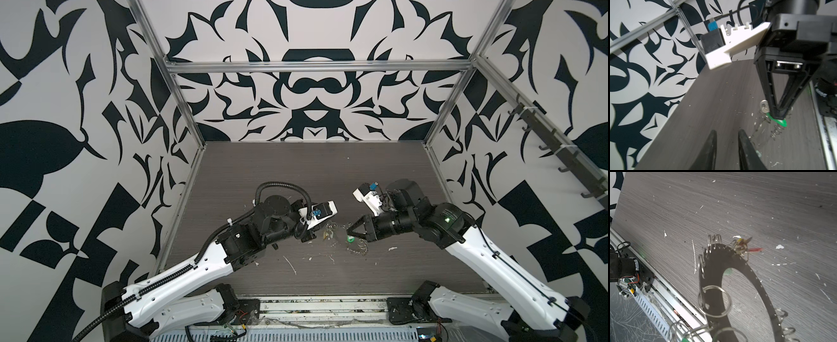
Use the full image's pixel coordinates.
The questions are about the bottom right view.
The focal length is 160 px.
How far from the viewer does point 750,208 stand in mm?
338

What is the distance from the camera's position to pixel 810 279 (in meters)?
0.295

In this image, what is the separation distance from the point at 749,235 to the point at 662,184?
11.71 inches

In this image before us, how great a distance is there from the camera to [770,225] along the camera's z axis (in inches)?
12.68

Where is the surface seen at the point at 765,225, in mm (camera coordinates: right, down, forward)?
(69, -53, 326)

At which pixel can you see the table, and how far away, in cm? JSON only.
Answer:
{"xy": [799, 180], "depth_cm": 31.1}

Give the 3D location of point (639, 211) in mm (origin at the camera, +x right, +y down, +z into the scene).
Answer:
(-281, -146, 483)

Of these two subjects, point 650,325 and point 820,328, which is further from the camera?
point 650,325

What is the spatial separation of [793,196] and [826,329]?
0.195 meters

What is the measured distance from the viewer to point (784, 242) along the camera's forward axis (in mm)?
311

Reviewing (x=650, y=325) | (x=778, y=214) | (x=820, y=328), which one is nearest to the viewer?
(x=820, y=328)

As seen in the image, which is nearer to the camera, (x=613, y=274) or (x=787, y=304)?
(x=787, y=304)

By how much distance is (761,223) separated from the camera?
0.328 meters

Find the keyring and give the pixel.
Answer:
(711, 268)

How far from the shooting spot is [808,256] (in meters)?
0.298

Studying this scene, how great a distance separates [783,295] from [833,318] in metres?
0.062

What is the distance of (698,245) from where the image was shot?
1.248 ft

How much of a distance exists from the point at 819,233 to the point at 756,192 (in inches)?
4.71

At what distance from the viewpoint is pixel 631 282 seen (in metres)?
0.435
